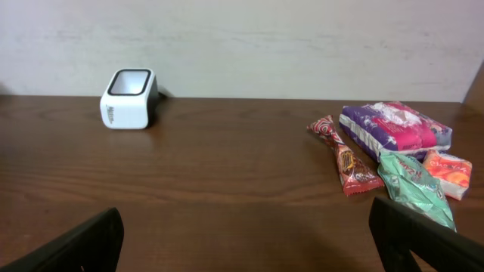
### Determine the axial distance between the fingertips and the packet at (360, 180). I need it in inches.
8.2 inches

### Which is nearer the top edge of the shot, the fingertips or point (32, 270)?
the fingertips

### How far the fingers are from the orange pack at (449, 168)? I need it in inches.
15.0 inches

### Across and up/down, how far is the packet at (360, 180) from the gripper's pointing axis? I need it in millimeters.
right by 163 millimeters and down by 124 millimeters

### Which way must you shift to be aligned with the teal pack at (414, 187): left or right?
right

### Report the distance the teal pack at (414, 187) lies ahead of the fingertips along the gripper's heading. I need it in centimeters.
16.8 centimeters

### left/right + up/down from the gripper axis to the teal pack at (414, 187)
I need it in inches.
right by 8.2 inches and down by 4.2 inches

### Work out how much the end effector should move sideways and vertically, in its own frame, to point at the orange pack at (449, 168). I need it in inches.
right by 11.5 inches and down by 4.4 inches

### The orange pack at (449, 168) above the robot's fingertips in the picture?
yes

